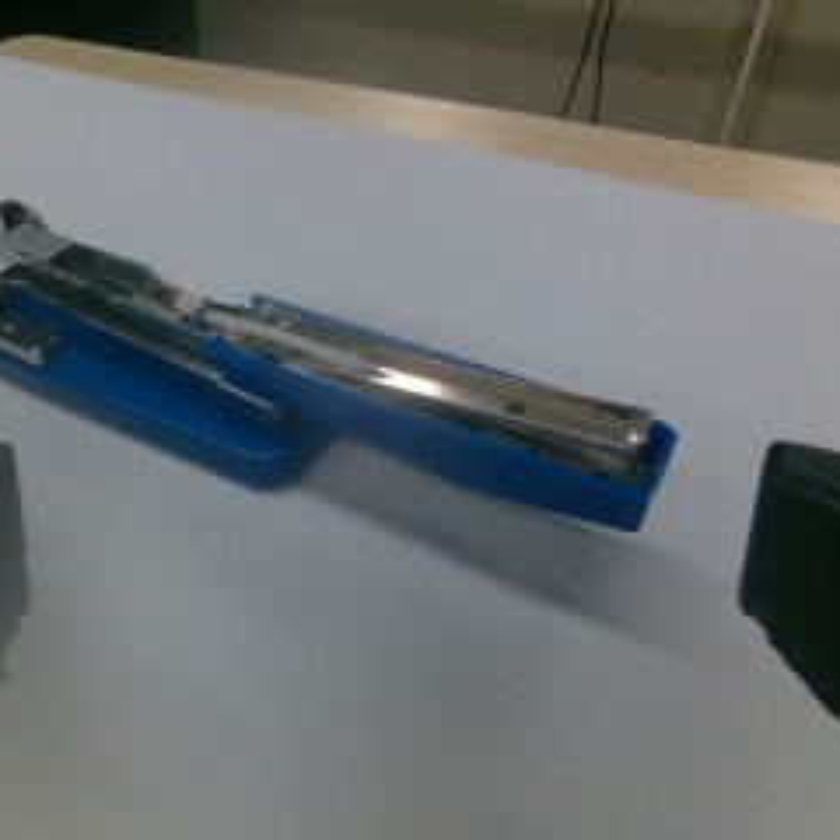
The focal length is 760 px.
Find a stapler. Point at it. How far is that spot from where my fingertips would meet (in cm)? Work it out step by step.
Where the fingertips would meet: pixel (374, 463), depth ≈ 11.2 cm
Stapler: pixel (236, 383), depth ≈ 20.0 cm
Forward = object depth − fingertip depth = 20.0 − 11.2 = 8.8 cm
Right of the fingertips ≈ -2.9 cm
Down from the fingertips ≈ -1.6 cm
Distance = √(forward² + right² + down²) = √(8.8² + (-2.9)² + (-1.6)²) = 9.4 cm
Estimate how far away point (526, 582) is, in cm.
17.3
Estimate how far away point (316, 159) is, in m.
0.342
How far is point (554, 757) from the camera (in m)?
0.145
